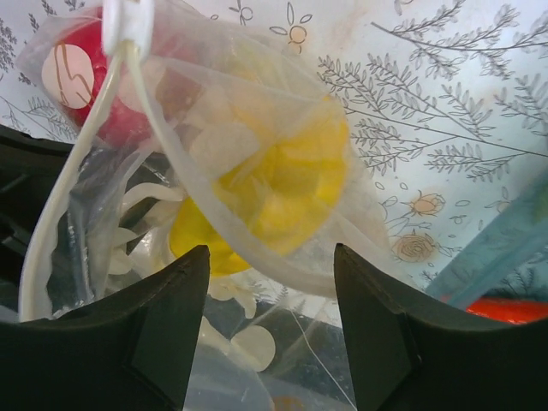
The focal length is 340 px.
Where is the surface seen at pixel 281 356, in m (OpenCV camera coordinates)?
(0.007, 0.155, 0.352)

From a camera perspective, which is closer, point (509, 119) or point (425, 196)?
point (509, 119)

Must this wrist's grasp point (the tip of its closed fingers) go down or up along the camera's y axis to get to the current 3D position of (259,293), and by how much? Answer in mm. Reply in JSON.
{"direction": "down", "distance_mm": 61}

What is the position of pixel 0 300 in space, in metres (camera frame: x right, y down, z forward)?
(-0.112, 0.037, 0.136)

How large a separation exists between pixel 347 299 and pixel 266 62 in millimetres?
145

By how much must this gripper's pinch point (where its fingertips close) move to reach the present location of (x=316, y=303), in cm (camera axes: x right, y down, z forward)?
(4.0, 6.8, 16.1)

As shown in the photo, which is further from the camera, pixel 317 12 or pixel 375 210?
pixel 375 210

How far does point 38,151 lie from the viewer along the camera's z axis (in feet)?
0.494

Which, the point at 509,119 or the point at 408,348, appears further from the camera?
the point at 509,119

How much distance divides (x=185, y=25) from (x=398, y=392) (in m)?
0.204

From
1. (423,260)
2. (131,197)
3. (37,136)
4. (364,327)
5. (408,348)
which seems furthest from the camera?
(37,136)

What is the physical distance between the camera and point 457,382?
0.055m

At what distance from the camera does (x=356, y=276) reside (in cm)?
10.8

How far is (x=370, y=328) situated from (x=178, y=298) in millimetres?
57

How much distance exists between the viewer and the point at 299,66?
0.199 m

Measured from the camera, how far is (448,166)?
0.688ft

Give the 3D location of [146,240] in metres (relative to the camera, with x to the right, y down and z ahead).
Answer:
(-0.069, 0.017, 0.181)

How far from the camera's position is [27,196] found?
0.145m

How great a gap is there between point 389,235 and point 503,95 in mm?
113

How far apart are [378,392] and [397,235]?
0.574 feet

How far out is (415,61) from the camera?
0.183 meters

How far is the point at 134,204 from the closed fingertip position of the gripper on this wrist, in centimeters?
7.7

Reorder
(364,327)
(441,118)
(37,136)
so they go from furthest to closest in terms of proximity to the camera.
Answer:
(37,136)
(441,118)
(364,327)

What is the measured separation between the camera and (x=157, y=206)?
181 mm

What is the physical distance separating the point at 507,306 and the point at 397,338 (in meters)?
0.215

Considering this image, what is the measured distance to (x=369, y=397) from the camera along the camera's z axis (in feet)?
0.310

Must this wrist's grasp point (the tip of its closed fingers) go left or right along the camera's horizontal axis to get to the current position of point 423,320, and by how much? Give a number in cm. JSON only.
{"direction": "right", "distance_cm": 3.1}
